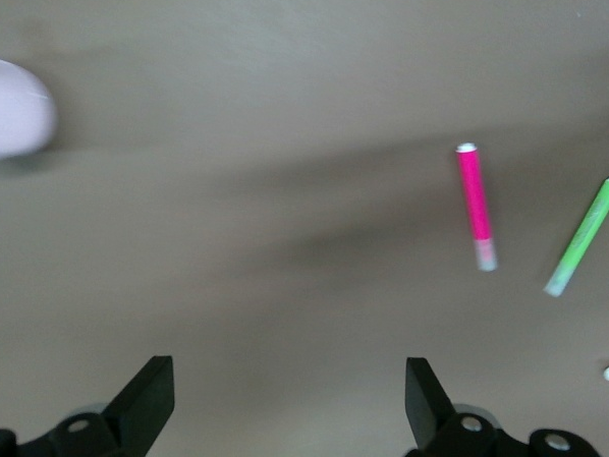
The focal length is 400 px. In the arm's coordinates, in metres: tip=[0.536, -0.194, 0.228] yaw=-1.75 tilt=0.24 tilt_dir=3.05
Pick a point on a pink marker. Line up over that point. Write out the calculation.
Pink marker: pixel (467, 152)
Spot straight below the gripper: (299, 205)
Offset right in the image ~ 0.158 m
Offset up in the image ~ 0.050 m
Image right, in the arm's axes = (cos(yaw), sin(yaw)) = (cos(-1.75), sin(-1.75)) = (-0.178, -0.984)
Image up, in the arm's axes = (-sin(yaw), cos(yaw)) = (0.984, -0.178)
Move = offset right * image right + offset up * image up = 0.158 * (-0.178, -0.984) + 0.050 * (0.984, -0.178) = (0.021, -0.164) m
Target = tip + move = (0.536, -0.194) + (0.021, -0.164) = (0.557, -0.358) m
Length of the move = sqrt(0.021**2 + (-0.164)**2) = 0.165 m
Lined up already (within 0.02 m)? 0.165 >= 0.02, so no
